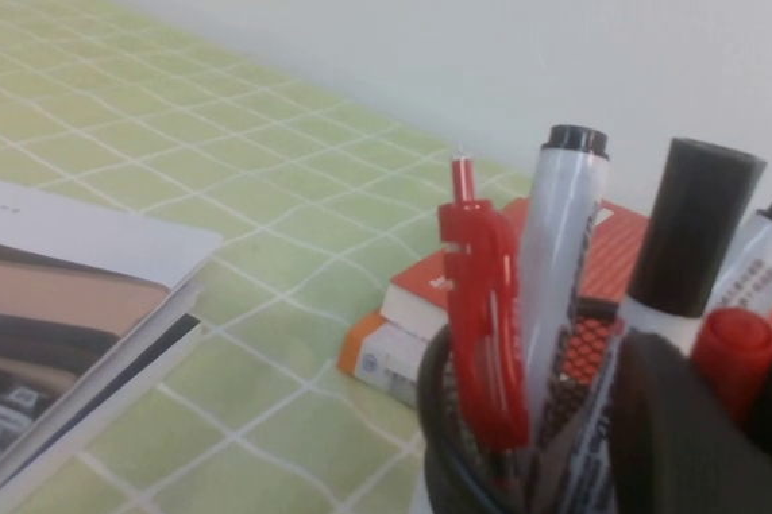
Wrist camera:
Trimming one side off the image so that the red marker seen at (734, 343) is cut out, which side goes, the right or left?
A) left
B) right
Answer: B)
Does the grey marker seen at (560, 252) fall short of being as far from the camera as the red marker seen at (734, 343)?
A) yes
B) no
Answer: B)
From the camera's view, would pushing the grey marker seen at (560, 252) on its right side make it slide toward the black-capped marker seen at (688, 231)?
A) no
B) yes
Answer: A)
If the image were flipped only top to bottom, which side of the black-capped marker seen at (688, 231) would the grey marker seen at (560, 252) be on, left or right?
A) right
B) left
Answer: B)
